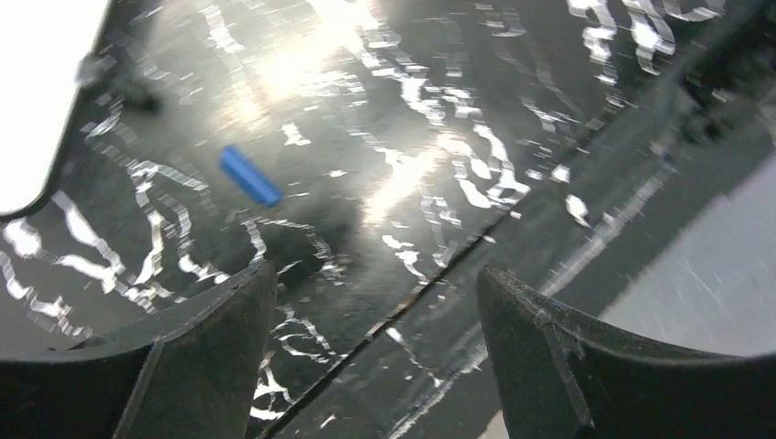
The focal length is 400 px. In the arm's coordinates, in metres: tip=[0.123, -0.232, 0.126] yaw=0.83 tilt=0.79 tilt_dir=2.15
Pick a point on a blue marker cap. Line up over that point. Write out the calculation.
Blue marker cap: pixel (238, 168)
Where the gripper would land: (334, 230)
Gap right in the image: about -0.056 m
Gap up in the image: about 0.039 m
Image right, in the arm's axes = (cos(yaw), sin(yaw)) = (cos(0.83), sin(0.83)) = (0.675, 0.738)
Image up, in the arm's axes = (-sin(yaw), cos(yaw)) = (-0.738, 0.675)
Move = gap right * image right + gap up * image up = -0.056 * (0.675, 0.738) + 0.039 * (-0.738, 0.675) = (-0.067, -0.015) m
Target = tip + move = (0.123, -0.232) + (-0.067, -0.015) = (0.056, -0.247) m
Length of the move = sqrt((-0.067)^2 + (-0.015)^2) = 0.069 m
Already lined up (within 0.02 m)? 0.069 >= 0.02, so no
